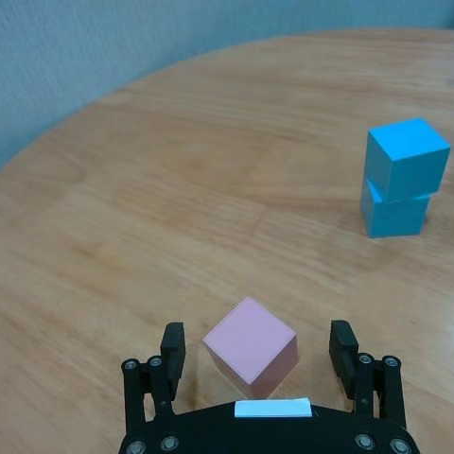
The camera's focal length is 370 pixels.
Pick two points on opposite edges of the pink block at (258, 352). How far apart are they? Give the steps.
Real size ≈ 4.0 cm
Edge pixels: (222, 320), (285, 376)
Apparent size = √((285 − 222)² + (376 − 320)²) = 84 px
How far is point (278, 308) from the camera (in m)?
0.20
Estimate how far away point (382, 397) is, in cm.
13.1
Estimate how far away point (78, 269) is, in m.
0.25
